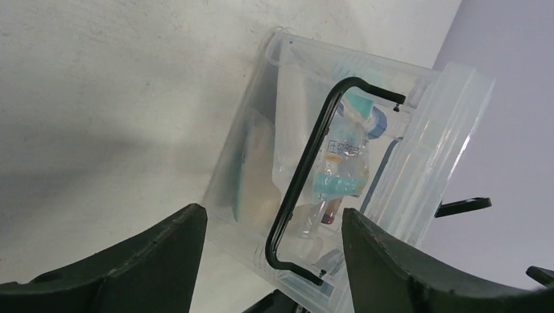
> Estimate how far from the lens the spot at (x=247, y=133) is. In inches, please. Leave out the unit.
9.7
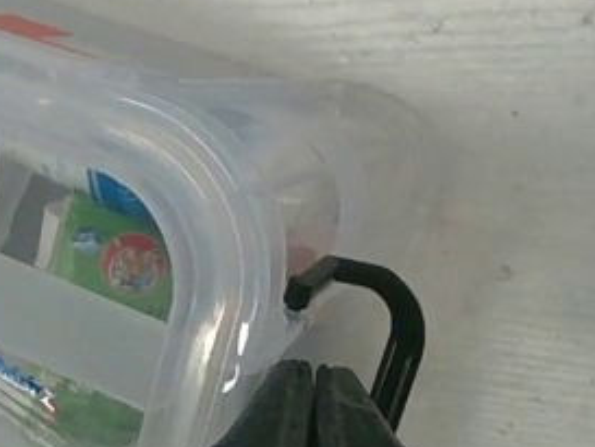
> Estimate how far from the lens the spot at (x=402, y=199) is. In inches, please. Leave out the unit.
9.8
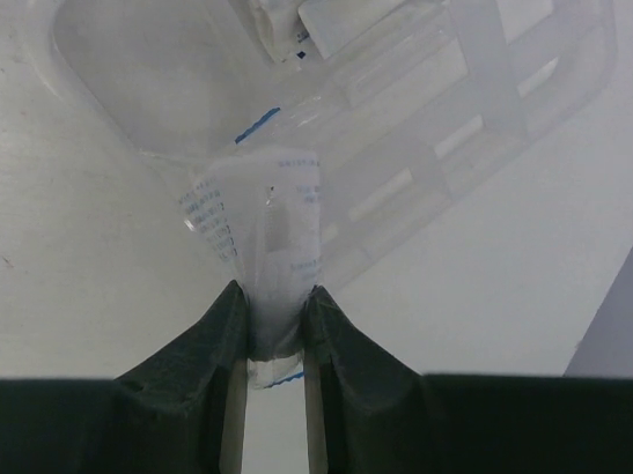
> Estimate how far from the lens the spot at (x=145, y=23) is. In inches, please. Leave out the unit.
6.5
